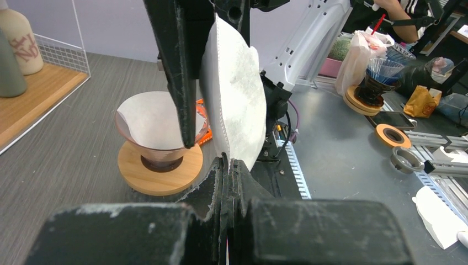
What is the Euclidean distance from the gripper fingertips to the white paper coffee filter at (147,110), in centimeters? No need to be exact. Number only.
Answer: 21
